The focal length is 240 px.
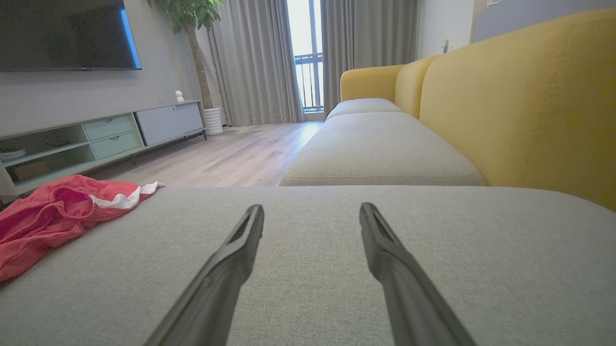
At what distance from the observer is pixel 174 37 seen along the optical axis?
2950 mm

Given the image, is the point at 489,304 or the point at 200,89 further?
the point at 200,89

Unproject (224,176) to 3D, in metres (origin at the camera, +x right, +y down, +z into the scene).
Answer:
(-0.617, -0.115, 1.754)

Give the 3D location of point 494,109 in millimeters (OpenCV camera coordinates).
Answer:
(482, -214, 598)

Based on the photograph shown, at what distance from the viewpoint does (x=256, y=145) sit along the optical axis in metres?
2.54

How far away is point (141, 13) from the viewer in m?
2.49

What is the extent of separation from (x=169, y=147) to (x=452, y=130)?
9.785ft

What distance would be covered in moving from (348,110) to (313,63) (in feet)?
7.54

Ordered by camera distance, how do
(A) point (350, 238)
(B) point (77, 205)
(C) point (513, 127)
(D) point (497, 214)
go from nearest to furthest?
1. (A) point (350, 238)
2. (D) point (497, 214)
3. (B) point (77, 205)
4. (C) point (513, 127)

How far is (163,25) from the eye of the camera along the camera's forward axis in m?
2.78

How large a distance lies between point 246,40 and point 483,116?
378.8cm

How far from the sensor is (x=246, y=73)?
369.4 centimetres

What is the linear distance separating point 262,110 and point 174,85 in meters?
1.30

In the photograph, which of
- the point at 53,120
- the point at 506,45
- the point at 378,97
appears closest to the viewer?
the point at 506,45

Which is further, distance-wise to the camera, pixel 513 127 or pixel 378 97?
pixel 378 97

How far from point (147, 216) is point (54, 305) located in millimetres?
186

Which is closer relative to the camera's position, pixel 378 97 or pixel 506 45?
pixel 506 45

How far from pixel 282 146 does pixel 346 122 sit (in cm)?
131.9

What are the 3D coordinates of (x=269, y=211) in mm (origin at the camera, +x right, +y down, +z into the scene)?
(-64, 32, 385)

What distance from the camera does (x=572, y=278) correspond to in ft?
0.72

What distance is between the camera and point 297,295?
233mm

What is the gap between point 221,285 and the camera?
0.225ft

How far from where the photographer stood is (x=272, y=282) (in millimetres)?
248
